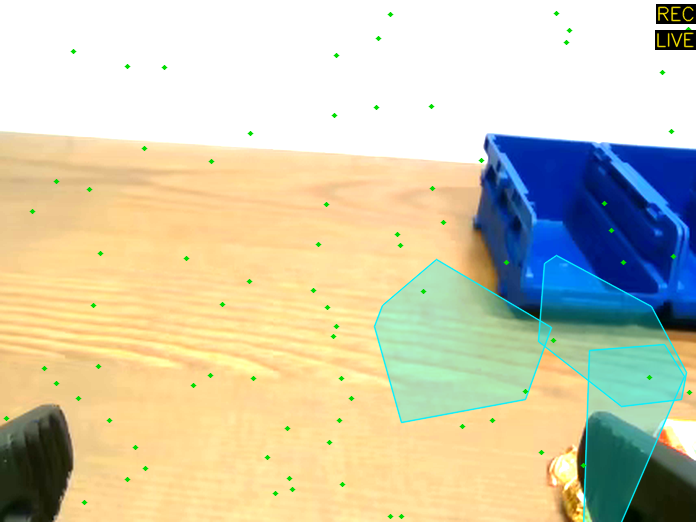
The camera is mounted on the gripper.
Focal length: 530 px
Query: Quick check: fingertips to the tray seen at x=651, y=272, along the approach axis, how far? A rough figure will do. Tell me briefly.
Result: Something like 25 centimeters.
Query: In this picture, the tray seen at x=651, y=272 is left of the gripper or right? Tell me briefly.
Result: Right, as far as I can tell.
